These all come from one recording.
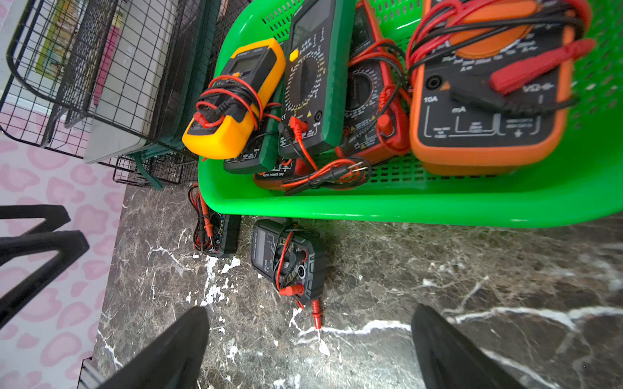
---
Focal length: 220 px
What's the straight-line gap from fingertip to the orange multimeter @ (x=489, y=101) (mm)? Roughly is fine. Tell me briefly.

From the fingertips, the distance to the orange multimeter @ (x=489, y=101) comes to 144 mm.

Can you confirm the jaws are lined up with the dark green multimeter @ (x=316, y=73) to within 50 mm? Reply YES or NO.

NO.

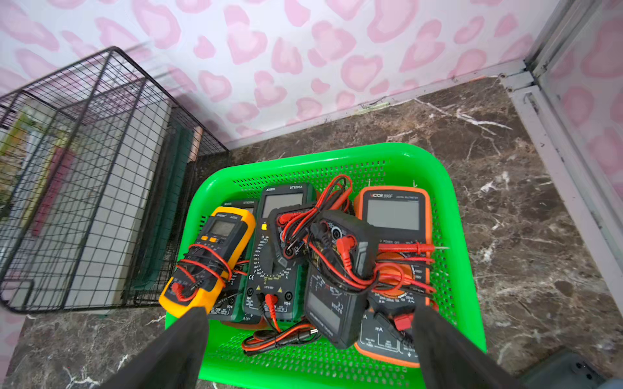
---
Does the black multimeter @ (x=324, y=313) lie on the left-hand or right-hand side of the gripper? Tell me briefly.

Horizontally, the black multimeter @ (x=324, y=313) is offset from the gripper to the right.

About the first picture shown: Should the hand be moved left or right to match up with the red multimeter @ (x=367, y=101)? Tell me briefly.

Horizontally, the red multimeter @ (x=367, y=101) is offset from the gripper to the right.

